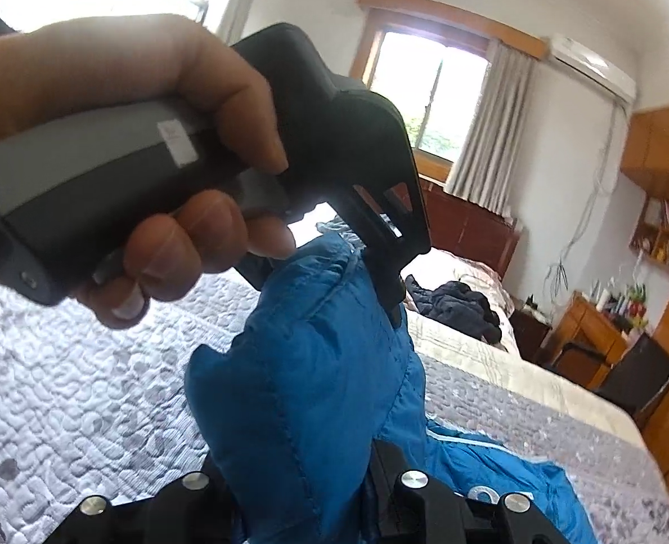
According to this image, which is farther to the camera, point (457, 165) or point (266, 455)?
point (457, 165)

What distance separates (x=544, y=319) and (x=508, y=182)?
3.720 ft

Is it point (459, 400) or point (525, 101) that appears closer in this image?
point (459, 400)

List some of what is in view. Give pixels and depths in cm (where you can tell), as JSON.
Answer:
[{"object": "desk", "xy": [591, 331], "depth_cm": 209.7}, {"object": "black chair", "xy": [641, 377]}, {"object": "quilt", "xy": [517, 484]}, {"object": "blue jacket", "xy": [298, 393], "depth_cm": 7.1}]

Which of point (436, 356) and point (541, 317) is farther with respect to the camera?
point (541, 317)

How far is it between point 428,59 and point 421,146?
857mm

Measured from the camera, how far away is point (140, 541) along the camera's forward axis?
0.162 feet

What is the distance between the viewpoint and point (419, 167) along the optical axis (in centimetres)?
285.7

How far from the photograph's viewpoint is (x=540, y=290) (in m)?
2.715

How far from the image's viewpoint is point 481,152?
253.1 cm

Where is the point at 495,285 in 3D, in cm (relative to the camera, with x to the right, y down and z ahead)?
(113.9, 5.9, 225.4)

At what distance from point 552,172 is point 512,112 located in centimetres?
60.5

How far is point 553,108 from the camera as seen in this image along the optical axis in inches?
91.02

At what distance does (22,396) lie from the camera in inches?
8.51

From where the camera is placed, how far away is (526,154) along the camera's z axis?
8.217 feet

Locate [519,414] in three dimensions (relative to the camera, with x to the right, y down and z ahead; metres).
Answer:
(0.292, 0.205, 0.445)

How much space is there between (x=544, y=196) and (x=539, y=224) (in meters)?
0.248

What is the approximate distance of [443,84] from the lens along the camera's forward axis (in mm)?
2643
